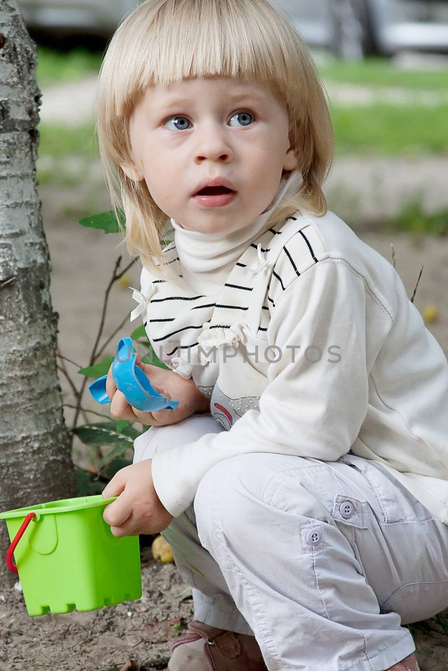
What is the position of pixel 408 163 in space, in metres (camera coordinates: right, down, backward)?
(1.29, -1.21, -13.19)

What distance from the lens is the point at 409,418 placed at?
322 cm

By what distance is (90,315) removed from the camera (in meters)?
7.83

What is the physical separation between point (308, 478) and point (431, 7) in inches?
723

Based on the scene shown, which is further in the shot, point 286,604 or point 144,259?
point 144,259

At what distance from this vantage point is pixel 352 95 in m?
17.0

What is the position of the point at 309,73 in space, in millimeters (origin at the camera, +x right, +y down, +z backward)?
(149, -454, -3273)

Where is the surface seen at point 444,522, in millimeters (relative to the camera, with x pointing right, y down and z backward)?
(377, 319, -3223)

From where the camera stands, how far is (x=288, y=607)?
3.00 meters

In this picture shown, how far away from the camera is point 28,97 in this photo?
408 cm

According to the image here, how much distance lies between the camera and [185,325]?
11.6 ft

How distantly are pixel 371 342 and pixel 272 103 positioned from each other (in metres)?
0.44

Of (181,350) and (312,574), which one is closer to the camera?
(312,574)

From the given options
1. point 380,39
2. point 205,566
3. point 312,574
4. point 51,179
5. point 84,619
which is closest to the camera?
point 312,574

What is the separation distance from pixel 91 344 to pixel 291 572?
13.6ft

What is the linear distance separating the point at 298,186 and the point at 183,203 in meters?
0.24

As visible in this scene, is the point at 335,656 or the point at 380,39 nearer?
the point at 335,656

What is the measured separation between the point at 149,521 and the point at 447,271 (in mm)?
5802

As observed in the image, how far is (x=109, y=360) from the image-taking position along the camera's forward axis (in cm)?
419

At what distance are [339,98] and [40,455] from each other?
1266 cm

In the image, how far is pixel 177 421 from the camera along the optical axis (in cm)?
376

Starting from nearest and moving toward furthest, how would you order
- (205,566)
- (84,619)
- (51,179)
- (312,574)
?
(312,574), (205,566), (84,619), (51,179)

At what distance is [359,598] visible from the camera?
309cm
